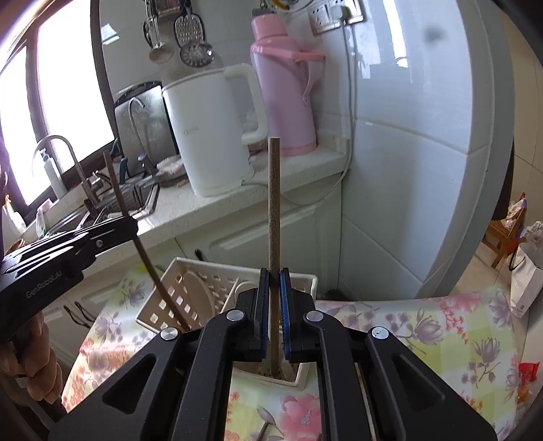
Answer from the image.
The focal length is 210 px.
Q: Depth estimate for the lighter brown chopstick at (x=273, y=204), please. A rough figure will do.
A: 12 centimetres
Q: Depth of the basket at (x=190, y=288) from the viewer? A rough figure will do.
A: 21 centimetres
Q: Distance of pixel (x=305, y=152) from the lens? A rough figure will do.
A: 52 centimetres
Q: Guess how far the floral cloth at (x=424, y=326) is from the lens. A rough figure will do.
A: 22 centimetres
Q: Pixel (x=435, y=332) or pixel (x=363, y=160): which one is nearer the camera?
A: pixel (x=435, y=332)
